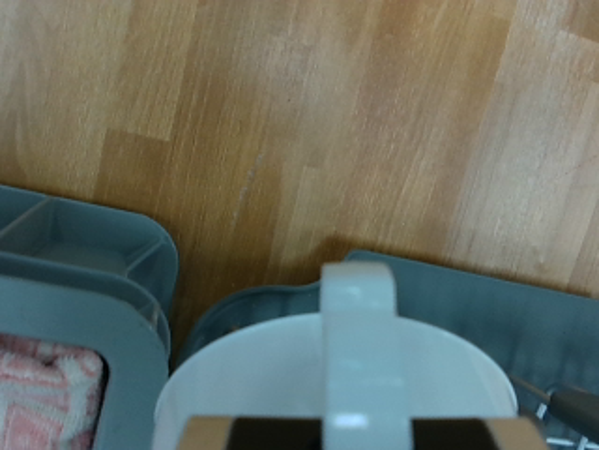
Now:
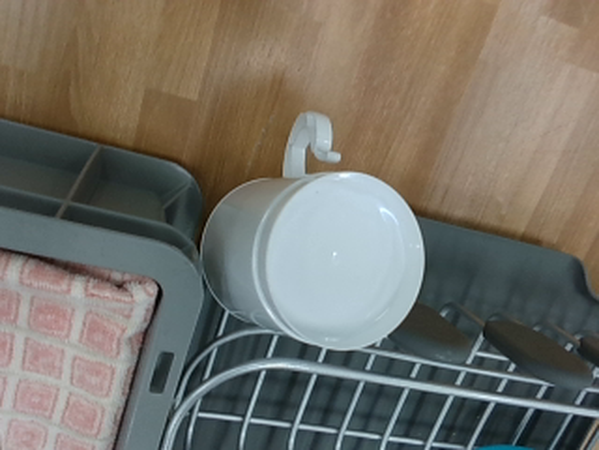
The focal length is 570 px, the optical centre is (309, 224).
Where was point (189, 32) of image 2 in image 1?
[158, 62]
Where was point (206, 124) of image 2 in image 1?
[182, 169]
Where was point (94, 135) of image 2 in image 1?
[45, 189]
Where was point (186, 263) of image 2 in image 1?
[141, 324]
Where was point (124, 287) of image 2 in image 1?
[54, 365]
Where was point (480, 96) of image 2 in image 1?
[501, 124]
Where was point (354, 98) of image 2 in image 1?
[355, 131]
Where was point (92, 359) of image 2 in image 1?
out of view
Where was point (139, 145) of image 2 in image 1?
[101, 197]
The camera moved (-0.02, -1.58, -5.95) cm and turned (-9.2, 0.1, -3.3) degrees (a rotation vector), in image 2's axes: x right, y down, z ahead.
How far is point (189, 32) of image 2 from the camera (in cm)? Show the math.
In image 1: (158, 62)
Lens distortion: small
Corrected for the turn = (158, 62) rotated by (9.2, -0.1, 3.3) degrees = (160, -52)
Shift in y = -52 − 32 = -84 px
Pixels from centre = -52 − 224 = -276 px
Depth = (focal length × move down − pixels from centre × move ahead) / shift = (570 × (-1.58) − (-276) × (-5.95)) / (-84) = (-900.6 − 1642.2) / (-84) = -2542.8 / (-84) = 30.3 cm
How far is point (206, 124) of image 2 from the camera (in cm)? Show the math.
In image 1: (182, 169)
Lens distortion: small
Corrected for the turn = (182, 169) rotated by (9.2, -0.1, 3.3) degrees = (183, 67)
Shift in y = 67 − 124 = -57 px
Pixels from centre = 67 − 224 = -157 px
Depth = (focal length × move down − pixels from centre × move ahead) / shift = (570 × (-1.58) − (-157) × (-5.95)) / (-57) = (-900.6 − 934.15) / (-57) = -1834.75 / (-57) = 32.2 cm
